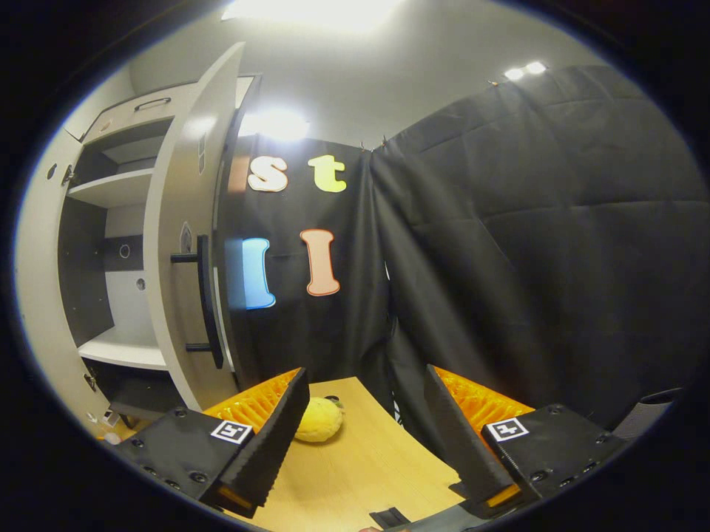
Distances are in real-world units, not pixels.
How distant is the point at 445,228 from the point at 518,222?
0.28m

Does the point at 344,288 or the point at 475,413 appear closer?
the point at 475,413

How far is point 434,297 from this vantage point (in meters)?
0.82

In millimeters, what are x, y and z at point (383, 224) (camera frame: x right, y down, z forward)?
(134, -226, 1095)

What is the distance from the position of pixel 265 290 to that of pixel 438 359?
688mm

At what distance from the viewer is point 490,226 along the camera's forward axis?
2.090 ft

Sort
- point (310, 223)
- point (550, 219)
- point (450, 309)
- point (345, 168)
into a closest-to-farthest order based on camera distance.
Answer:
1. point (550, 219)
2. point (450, 309)
3. point (310, 223)
4. point (345, 168)

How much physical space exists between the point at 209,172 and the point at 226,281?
0.690 feet

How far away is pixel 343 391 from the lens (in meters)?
0.84

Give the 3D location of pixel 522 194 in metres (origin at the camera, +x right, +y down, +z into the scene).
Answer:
(0.487, -0.243, 0.534)

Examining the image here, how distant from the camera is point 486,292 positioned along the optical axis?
638 mm

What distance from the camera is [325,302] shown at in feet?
3.15

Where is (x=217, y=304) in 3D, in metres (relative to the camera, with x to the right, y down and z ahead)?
(-0.240, 0.075, 0.356)

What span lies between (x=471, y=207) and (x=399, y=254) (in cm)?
38.6

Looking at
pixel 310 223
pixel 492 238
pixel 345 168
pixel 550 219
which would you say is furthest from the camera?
pixel 345 168

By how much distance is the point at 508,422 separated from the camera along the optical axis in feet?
0.19

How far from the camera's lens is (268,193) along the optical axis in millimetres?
905

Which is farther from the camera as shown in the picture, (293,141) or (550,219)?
(293,141)

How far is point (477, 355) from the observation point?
63.6 cm

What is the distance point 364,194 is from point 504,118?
0.82m

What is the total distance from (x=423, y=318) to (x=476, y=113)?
0.95m

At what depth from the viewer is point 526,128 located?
0.48m

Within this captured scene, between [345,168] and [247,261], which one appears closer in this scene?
[247,261]
